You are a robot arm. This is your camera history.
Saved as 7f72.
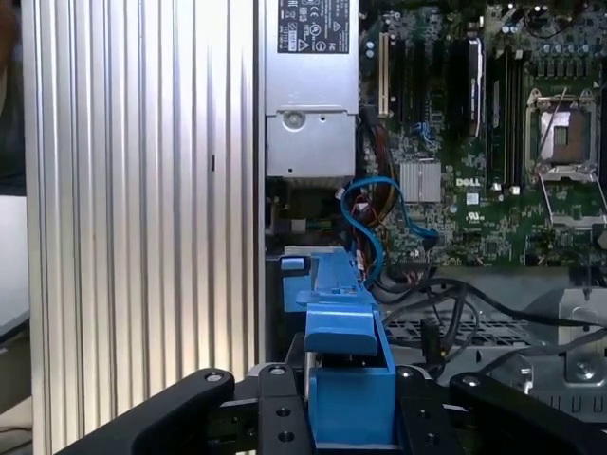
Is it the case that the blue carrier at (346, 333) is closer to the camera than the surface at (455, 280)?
yes
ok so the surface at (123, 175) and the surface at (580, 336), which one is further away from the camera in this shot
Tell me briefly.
The surface at (123, 175).
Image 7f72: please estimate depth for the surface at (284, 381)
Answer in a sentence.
The depth is 11.0 cm.
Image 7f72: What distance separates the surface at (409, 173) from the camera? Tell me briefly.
Estimated at 40.0 cm.
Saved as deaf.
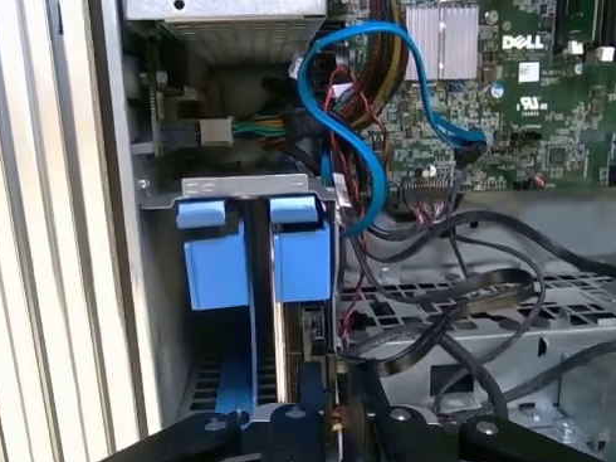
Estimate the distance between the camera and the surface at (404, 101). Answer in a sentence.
It's roughly 30.5 cm from the lens.
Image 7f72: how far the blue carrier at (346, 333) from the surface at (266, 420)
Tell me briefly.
Close to 3.2 cm.
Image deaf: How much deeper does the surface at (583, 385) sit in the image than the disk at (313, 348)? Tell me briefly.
By about 5.4 cm.
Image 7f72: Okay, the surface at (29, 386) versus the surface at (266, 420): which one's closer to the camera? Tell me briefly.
The surface at (266, 420).
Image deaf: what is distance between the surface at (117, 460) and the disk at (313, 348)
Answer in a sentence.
It's about 11.1 cm.
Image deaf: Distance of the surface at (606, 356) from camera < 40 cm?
yes
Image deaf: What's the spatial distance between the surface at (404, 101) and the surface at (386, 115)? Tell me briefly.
Just about 1.3 cm.
